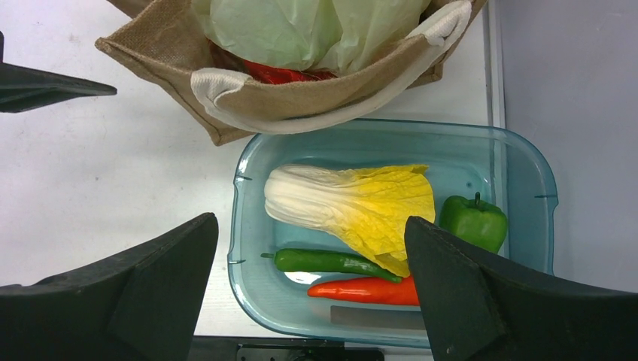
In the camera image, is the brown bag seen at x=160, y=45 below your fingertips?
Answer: No.
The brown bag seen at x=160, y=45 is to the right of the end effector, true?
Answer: No.
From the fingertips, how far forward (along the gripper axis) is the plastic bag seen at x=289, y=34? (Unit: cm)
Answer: 19.5 centimetres.
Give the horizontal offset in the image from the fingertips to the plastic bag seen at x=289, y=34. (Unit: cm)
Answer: Left 2.0 centimetres.
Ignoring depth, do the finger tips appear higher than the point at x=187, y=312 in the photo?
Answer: Yes.
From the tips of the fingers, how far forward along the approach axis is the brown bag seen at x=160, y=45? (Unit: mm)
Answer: 161 millimetres.
